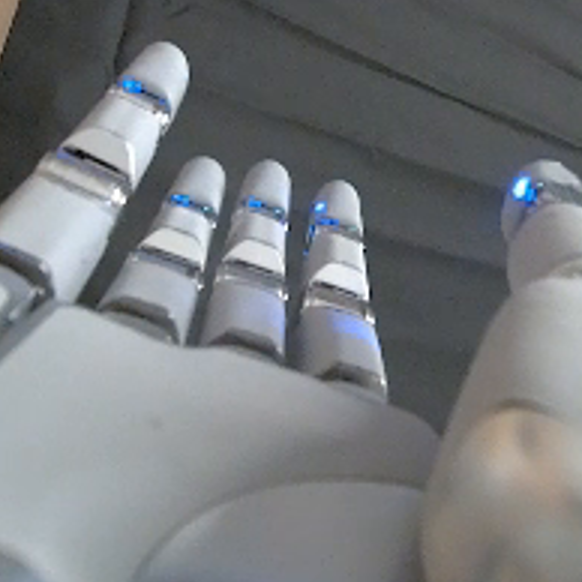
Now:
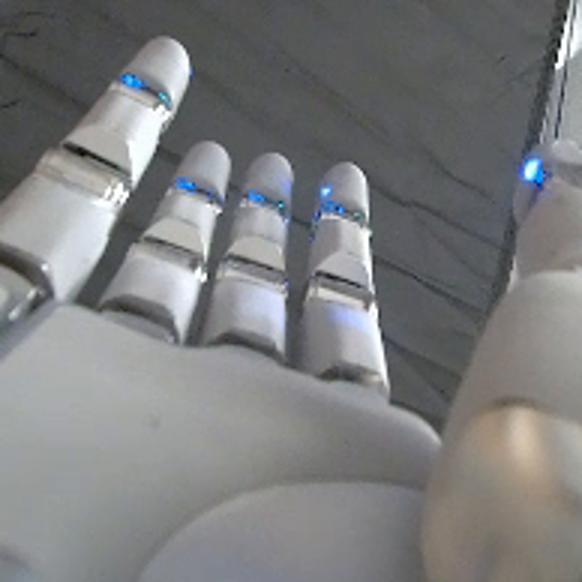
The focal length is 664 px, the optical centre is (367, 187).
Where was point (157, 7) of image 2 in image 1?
out of view
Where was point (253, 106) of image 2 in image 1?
out of view
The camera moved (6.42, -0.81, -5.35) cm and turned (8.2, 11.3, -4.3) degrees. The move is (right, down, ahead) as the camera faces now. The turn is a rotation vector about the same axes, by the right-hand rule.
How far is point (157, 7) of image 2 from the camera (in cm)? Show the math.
In image 1: out of view, so can't triangulate
Estimated depth: about 79.2 cm
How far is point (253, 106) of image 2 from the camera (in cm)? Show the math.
In image 1: out of view, so can't triangulate
Estimated depth: about 86.3 cm
